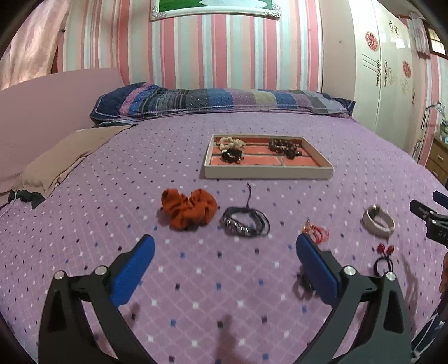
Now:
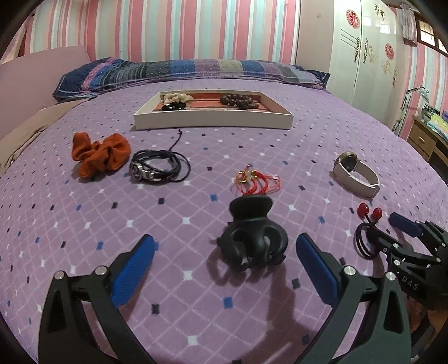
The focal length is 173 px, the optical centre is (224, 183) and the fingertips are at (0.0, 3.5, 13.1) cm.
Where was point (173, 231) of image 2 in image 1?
[270, 272]
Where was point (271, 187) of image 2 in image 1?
[324, 237]
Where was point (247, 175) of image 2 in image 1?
[308, 229]
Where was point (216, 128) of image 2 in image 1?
[274, 181]
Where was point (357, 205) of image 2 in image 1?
[377, 244]
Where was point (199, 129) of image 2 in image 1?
[262, 182]
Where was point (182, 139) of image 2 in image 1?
[253, 194]
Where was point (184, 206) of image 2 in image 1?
[273, 254]
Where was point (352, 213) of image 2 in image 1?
[373, 251]
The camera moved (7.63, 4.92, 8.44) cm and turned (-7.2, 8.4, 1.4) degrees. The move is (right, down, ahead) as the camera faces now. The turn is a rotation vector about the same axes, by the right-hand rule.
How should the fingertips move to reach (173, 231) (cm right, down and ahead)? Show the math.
Match in image 1: (270, 272)
Lens distortion: too large to triangulate
Estimated depth ≈ 14.0 cm
Right of the camera ≈ -4.4 cm
Down from the camera ≈ 4.1 cm
Offset = (right, down, depth) − fingertips = (-4.4, 4.1, 14.0) − (0.0, 3.5, 13.1) = (-4.4, 0.6, 0.9) cm
Between the fingers? maybe
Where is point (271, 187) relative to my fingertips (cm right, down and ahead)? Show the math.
Match in image 1: (324, 237)
Lens distortion: too large to triangulate
Estimated depth ≈ 19.3 cm
Right of the camera ≈ 5.4 cm
Down from the camera ≈ 0.4 cm
Offset = (right, down, depth) − fingertips = (5.4, 0.4, 19.3) − (0.0, 3.5, 13.1) = (5.4, -3.1, 6.2) cm
Between the fingers? no
